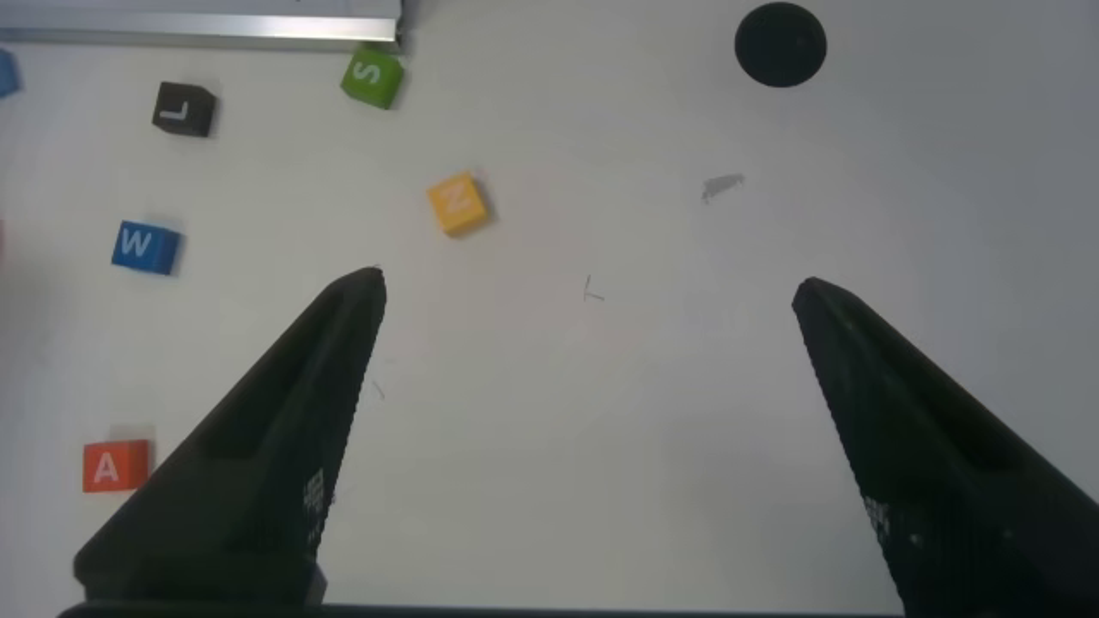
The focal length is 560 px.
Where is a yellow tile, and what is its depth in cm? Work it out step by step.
Pixel: (455, 199)
Edges: (447, 181), (468, 228)
Size in pixels = sqrt((468 - 447)^2 + (228 - 181)^2) = 51 px
Actual size: about 3.2 cm
Distance from the camera = focal length * actual size / size in pixels = 560 * 3.2 / 51 = 35.1 cm
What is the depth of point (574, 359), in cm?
34.6
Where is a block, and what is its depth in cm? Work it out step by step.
Pixel: (146, 242)
Edges: (141, 270), (151, 225)
Size in pixels = sqrt((151 - 141)^2 + (270 - 225)^2) = 46 px
Actual size: about 2.9 cm
Distance from the camera = focal length * actual size / size in pixels = 560 * 2.9 / 46 = 35.3 cm
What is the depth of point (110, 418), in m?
0.355
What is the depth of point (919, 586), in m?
0.079
